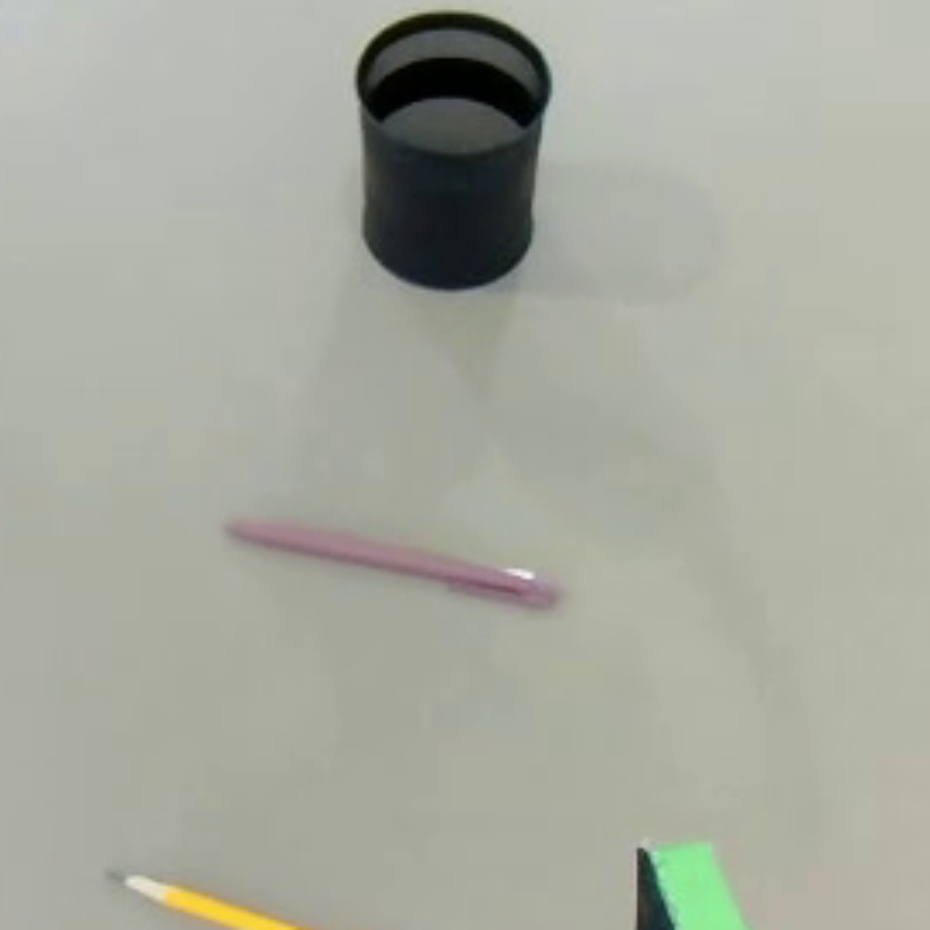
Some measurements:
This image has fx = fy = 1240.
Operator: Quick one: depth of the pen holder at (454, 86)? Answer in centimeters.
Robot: ~52.5cm
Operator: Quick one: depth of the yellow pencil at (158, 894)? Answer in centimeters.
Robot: ~46.7cm
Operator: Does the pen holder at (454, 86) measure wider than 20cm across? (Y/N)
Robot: N
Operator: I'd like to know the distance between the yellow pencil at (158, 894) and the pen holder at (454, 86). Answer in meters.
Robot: ~0.370m
